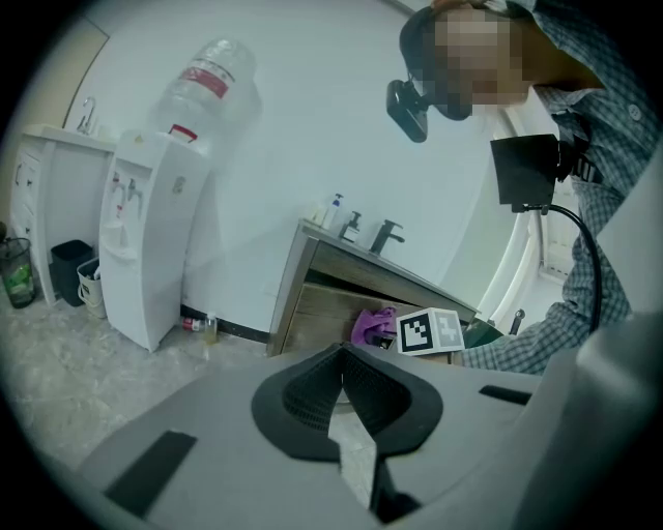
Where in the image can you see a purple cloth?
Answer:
(372, 326)
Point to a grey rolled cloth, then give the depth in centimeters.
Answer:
I can't see the grey rolled cloth here.
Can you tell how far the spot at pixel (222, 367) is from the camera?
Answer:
57.1 centimeters
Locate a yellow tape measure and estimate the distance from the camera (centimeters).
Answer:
I can't find the yellow tape measure in this picture.
